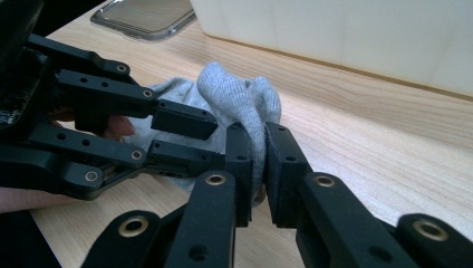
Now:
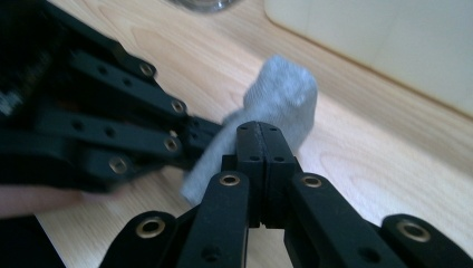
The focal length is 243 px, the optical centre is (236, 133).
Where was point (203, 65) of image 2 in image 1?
[154, 76]
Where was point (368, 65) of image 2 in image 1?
[276, 49]
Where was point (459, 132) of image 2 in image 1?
[347, 83]
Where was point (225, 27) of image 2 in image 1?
[173, 47]
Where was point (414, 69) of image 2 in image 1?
[302, 42]
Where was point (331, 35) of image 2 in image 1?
[244, 32]
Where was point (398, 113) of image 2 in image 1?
[300, 79]
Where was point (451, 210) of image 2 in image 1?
[333, 140]
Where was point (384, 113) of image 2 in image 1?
[289, 81]
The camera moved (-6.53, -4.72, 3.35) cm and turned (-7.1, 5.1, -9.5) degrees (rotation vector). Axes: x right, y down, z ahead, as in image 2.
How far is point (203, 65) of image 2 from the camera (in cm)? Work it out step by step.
In image 1: (154, 76)
Lens distortion: small
With the camera's turn undone = (154, 76) rotated by (7.1, -5.1, 9.5) degrees = (139, 25)
Shift in x = 139 - 203 = -64 px
Pixels from centre = 139 - 236 = -97 px
Depth = (focal length × move right - pixels from centre × move ahead) / shift = (243 × (-6.53) - (-97) × 3.35) / (-64) = (-1586.79 - (-324.95)) / (-64) = -1261.84 / (-64) = 19.7 cm
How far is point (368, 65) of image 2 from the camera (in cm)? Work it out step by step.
In image 1: (276, 49)
Lens distortion: small
With the camera's turn undone = (276, 49) rotated by (7.1, -5.1, 9.5) degrees = (272, 22)
Shift in x = 272 - 368 = -96 px
Pixels from centre = 272 - 236 = 36 px
Depth = (focal length × move right - pixels from centre × move ahead) / shift = (243 × (-6.53) - 36 × 3.35) / (-96) = (-1586.79 - 120.6) / (-96) = -1707.39 / (-96) = 17.8 cm
